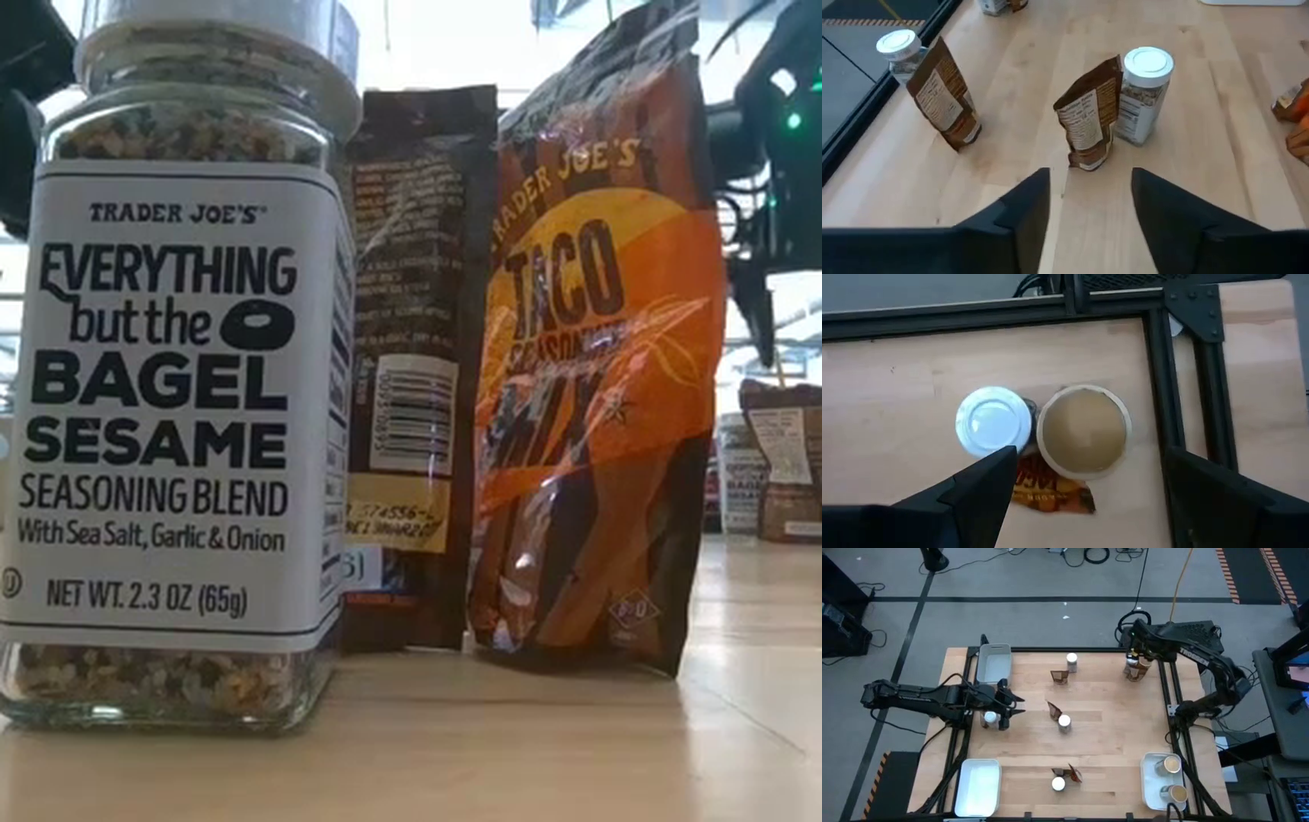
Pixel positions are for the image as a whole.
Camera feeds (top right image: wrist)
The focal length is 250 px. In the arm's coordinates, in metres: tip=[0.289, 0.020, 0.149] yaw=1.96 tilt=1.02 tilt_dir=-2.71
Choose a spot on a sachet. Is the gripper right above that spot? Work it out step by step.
Sachet: at (1088, 114)
Where the gripper would land: (1091, 262)
Gap right in the picture ≈ 0.004 m
Gap up in the picture ≈ 0.104 m
Picture right, in the arm's axes = (cos(yaw), sin(yaw)) = (cos(1.96), sin(1.96)) = (-0.379, 0.925)
Picture up, in the arm's axes = (-sin(yaw), cos(yaw)) = (-0.925, -0.379)
Move = gap right * picture right + gap up * picture up = 0.004 * (-0.379, 0.925) + 0.104 * (-0.925, -0.379) = (-0.098, -0.036) m
Target = tip + move = (0.289, 0.020) + (-0.098, -0.036) = (0.191, -0.016) m
Distance to move = sqrt((-0.098)^2 + (-0.036)^2) = 0.104 m
Lined up (within 0.02 m)? 0.104 >= 0.02, so no
